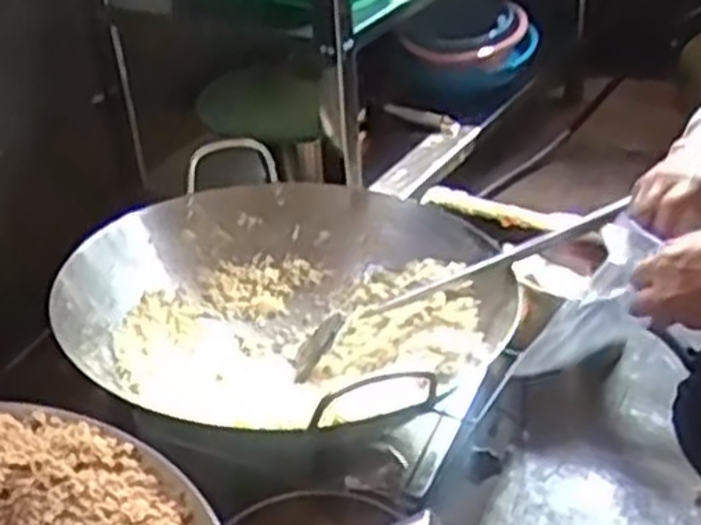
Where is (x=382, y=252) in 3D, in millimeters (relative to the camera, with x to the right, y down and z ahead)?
(40, -13, 1246)

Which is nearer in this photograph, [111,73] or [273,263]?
[273,263]

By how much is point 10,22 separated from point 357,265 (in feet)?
1.977

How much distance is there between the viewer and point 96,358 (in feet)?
3.439

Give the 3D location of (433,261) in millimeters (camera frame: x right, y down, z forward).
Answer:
(100, -1, 1181)

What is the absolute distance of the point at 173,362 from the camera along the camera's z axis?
3.728 ft

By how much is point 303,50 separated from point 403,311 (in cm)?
41.3

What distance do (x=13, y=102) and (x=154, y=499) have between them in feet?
2.540

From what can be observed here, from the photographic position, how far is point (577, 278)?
1.373 meters

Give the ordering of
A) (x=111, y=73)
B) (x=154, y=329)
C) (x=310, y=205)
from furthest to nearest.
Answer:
(x=111, y=73) → (x=310, y=205) → (x=154, y=329)

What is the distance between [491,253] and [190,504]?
0.519m

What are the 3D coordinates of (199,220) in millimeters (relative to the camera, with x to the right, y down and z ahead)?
(-198, -55, 1254)

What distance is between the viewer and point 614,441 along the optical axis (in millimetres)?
1249

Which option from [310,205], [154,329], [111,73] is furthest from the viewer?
[111,73]

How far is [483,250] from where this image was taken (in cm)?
118.5

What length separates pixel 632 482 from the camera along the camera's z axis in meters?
1.185

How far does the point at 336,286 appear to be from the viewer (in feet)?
4.122

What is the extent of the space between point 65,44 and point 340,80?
44.4cm

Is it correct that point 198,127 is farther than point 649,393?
Yes

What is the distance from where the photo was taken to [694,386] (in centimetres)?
85.4

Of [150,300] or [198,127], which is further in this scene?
[198,127]

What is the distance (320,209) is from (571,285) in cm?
38.5

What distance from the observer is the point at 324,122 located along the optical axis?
1357 millimetres
